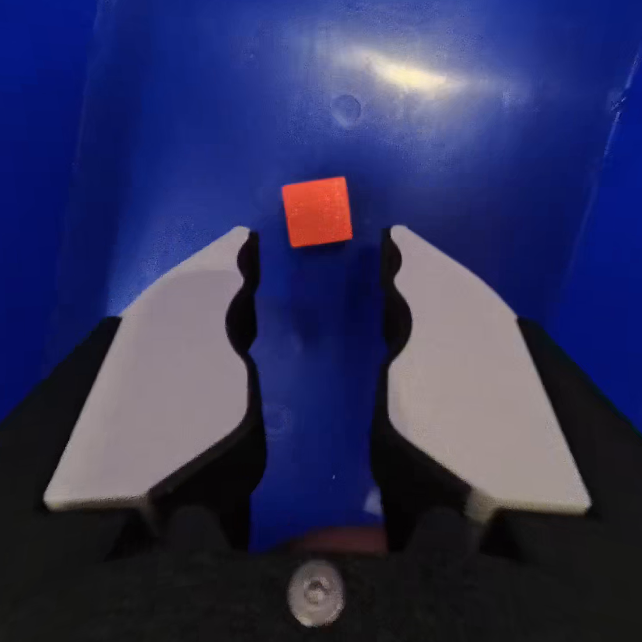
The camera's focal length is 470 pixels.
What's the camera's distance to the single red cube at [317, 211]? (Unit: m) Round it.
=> 0.15 m
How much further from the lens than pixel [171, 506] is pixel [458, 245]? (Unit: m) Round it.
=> 0.10 m
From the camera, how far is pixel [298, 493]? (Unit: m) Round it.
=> 0.20 m
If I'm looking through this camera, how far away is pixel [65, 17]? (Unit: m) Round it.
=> 0.14 m
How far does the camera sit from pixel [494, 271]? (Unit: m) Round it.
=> 0.17 m
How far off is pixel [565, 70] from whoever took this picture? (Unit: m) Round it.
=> 0.15 m
